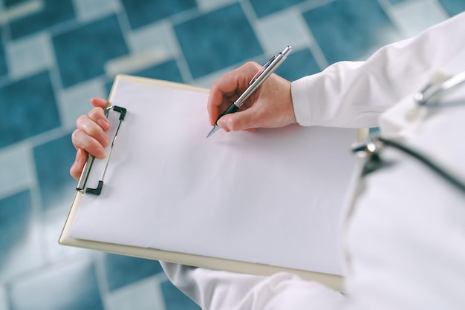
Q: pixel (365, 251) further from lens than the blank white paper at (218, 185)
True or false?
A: false
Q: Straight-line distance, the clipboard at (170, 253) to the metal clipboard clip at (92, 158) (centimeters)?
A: Close to 13.8 centimeters.
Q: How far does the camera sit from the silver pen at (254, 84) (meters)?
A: 0.692 meters or so.
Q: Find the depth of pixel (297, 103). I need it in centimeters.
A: About 71.0 centimeters.
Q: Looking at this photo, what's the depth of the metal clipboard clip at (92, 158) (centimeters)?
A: Estimated at 70.4 centimeters.
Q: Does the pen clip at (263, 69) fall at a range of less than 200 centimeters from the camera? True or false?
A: true
